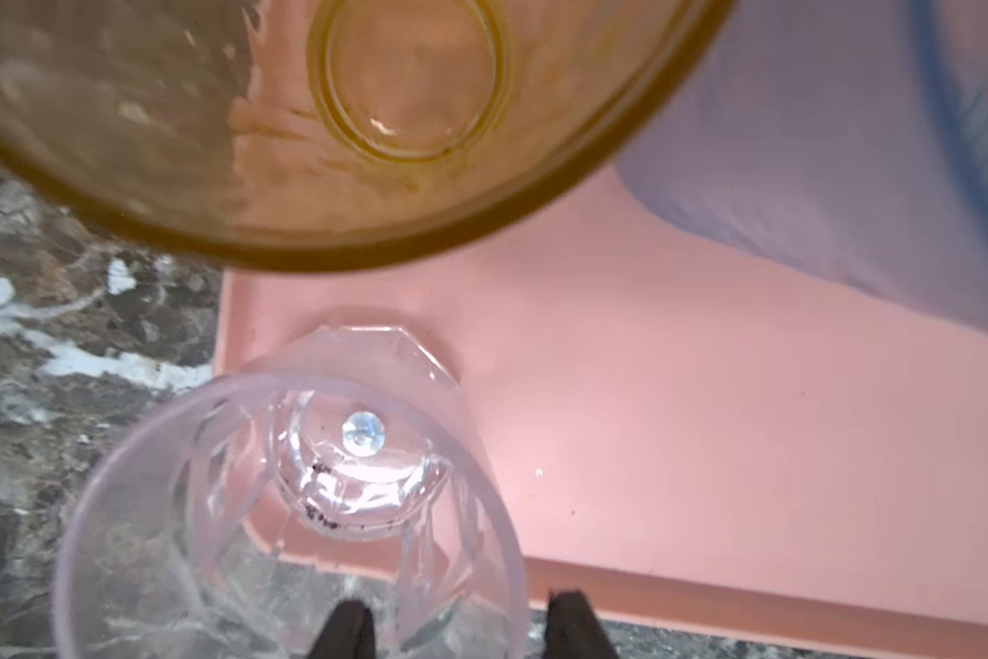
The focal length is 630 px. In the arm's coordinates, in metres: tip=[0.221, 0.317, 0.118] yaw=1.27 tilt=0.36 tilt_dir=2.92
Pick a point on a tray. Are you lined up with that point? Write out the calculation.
Tray: at (775, 458)
Spot straight below the gripper: (465, 407)
Error right in the picture ≈ 0.099 m
Error up in the picture ≈ -0.016 m
Picture right, in the arm's axes = (cos(yaw), sin(yaw)) = (cos(1.27), sin(1.27)) = (0.296, 0.955)
Picture up, in the arm's axes = (-sin(yaw), cos(yaw)) = (-0.955, 0.296)
Move = error right × picture right + error up × picture up = 0.099 × (0.296, 0.955) + (-0.016) × (-0.955, 0.296) = (0.045, 0.090) m
Goal = tip + move = (0.221, 0.317) + (0.045, 0.090) = (0.266, 0.407) m
Distance to move = √(0.045² + 0.090²) = 0.101 m
Lined up (within 0.02 m)? 0.101 ≥ 0.02, so no
